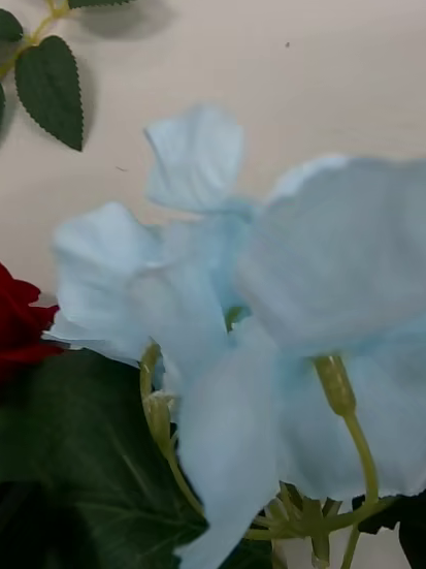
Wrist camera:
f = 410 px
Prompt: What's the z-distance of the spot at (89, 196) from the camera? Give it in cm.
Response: About 18.6 cm.

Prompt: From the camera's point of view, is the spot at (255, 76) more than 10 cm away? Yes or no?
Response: Yes.

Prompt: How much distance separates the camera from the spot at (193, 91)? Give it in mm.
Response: About 191 mm.

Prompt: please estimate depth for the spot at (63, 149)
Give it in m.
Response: About 0.192 m.

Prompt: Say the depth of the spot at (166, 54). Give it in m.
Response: About 0.196 m.

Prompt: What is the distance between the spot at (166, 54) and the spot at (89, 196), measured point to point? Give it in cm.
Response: About 7.9 cm.

